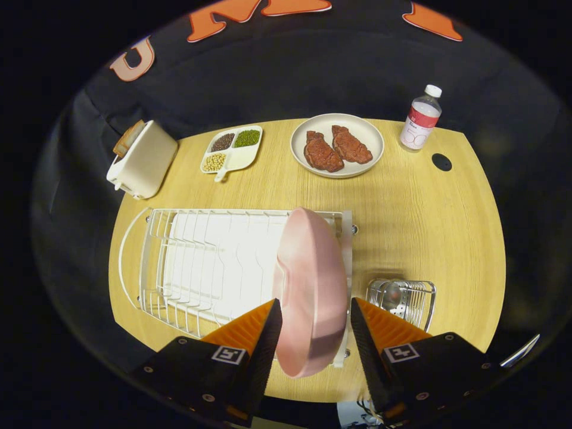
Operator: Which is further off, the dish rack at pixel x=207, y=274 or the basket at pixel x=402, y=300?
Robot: The dish rack is the more distant one.
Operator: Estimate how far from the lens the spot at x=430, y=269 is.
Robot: Roughly 25.2 cm from the viewpoint.
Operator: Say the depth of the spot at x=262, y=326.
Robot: Its depth is about 9.9 cm.
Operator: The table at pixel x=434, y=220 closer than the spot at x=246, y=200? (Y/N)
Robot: Y
